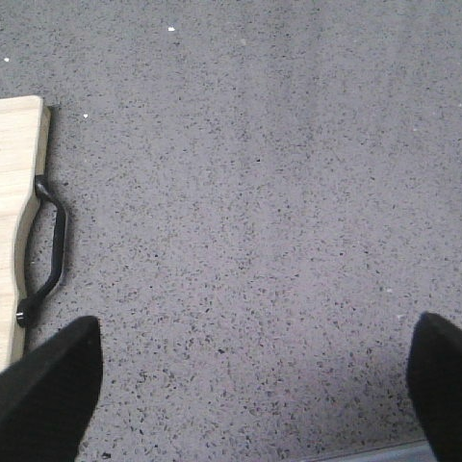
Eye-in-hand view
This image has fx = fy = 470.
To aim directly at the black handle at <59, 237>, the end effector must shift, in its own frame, down.
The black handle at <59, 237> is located 0.25 m from the end effector's fingertips.
